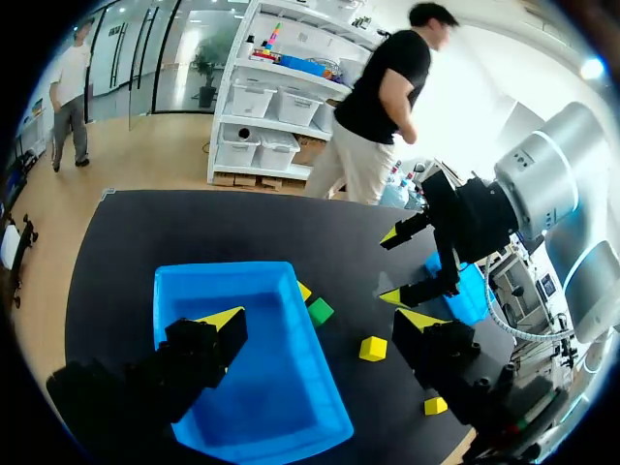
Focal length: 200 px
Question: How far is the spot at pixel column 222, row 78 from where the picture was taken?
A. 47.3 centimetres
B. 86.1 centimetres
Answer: B

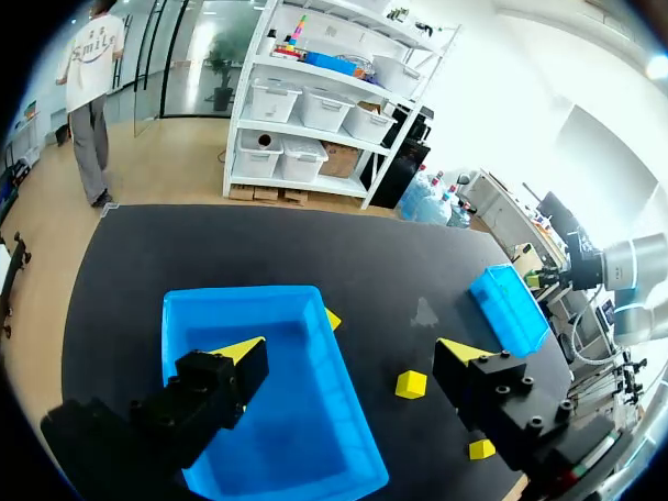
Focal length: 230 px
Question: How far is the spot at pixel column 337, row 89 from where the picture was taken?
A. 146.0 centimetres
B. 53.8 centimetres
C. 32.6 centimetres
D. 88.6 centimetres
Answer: A

